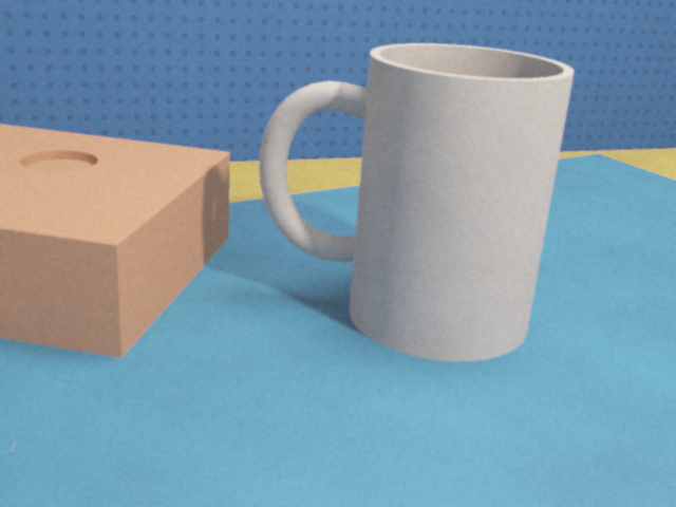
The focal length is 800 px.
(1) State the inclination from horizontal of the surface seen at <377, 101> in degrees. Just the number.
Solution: 90
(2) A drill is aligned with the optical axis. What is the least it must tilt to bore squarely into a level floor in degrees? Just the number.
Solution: 67
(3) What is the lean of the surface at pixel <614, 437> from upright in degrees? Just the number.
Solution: 90
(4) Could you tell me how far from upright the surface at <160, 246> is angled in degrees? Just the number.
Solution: 0
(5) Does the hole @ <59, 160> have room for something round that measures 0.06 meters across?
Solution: no
